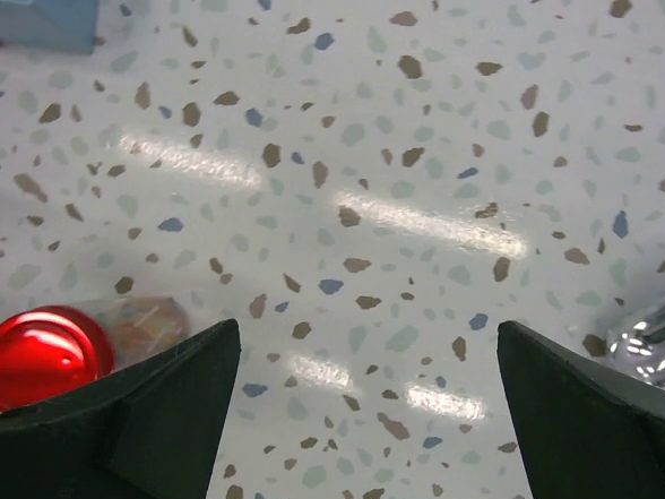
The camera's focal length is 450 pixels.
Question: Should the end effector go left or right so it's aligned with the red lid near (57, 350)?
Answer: left

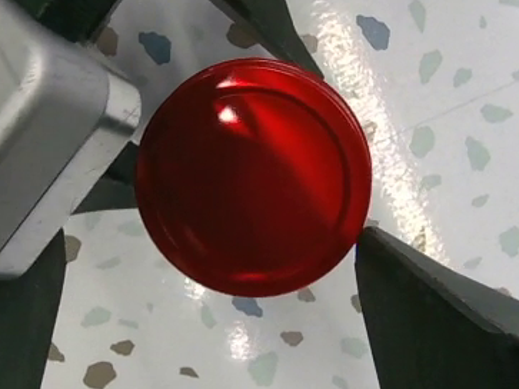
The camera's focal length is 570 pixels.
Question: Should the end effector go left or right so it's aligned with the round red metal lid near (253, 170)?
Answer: right

